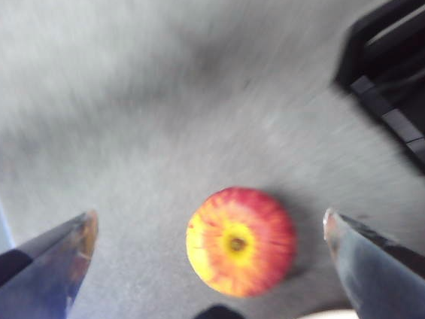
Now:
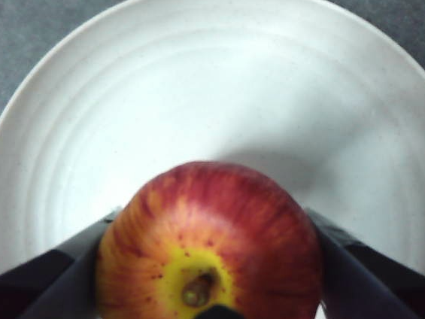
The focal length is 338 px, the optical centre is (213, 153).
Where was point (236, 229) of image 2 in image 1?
moved
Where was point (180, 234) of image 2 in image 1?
moved
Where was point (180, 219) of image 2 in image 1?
moved
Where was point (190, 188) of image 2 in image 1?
moved
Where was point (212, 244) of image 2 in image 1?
moved
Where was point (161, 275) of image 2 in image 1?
moved
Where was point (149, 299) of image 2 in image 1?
moved
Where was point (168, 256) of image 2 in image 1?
moved
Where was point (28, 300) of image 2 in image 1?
on the gripper
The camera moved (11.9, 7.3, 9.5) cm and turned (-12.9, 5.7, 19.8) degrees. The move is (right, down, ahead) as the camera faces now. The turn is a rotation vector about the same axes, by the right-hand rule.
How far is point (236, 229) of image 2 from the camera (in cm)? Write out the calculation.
Match in image 1: it moved, so can't triangulate
Depth by eye ≈ 8.5 cm
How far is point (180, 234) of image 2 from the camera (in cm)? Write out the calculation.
Match in image 1: it moved, so can't triangulate
Depth by eye ≈ 8.6 cm
